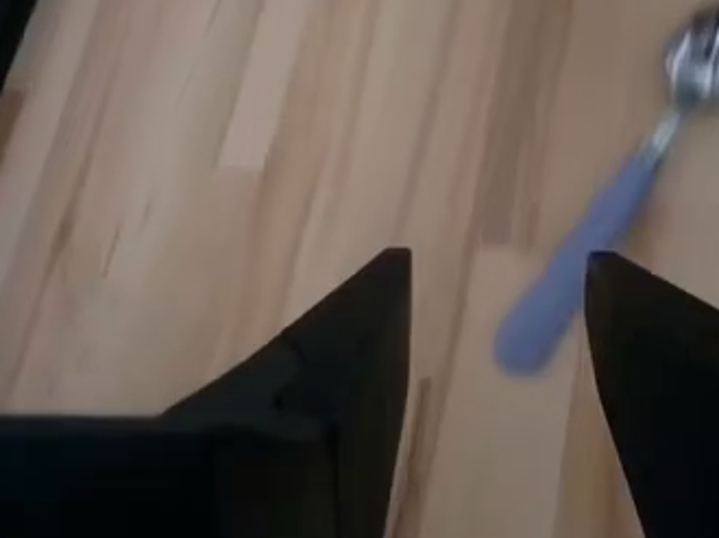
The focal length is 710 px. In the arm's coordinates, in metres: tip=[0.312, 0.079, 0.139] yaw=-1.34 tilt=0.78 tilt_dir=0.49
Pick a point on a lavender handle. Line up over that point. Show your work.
Lavender handle: pixel (541, 314)
Where the gripper would land: (588, 386)
Error right in the image: about -0.014 m
Error up in the image: about 0.024 m
Image right, in the arm's axes = (cos(yaw), sin(yaw)) = (cos(-1.34), sin(-1.34)) = (0.229, -0.973)
Image up, in the arm's axes = (-sin(yaw), cos(yaw)) = (0.973, 0.229)
Move = error right * image right + error up * image up = -0.014 * (0.229, -0.973) + 0.024 * (0.973, 0.229) = (0.020, 0.019) m
Target = tip + move = (0.312, 0.079) + (0.020, 0.019) = (0.332, 0.098) m
Length of the move = sqrt(0.020^2 + 0.019^2) = 0.028 m
Lined up already (within 0.02 m)? 0.028 >= 0.02, so no
